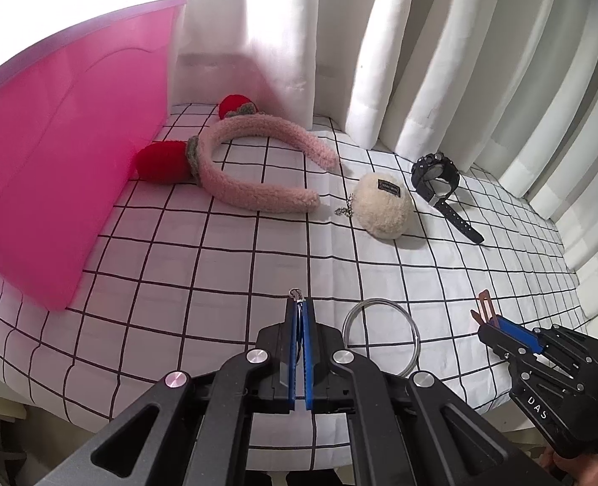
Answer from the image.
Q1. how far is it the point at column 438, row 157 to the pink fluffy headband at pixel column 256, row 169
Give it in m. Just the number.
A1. 0.240

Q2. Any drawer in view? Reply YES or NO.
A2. NO

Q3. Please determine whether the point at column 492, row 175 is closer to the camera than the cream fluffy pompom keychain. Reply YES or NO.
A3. NO

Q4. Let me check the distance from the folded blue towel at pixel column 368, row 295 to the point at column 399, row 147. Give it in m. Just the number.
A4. Can't see any folded blue towel

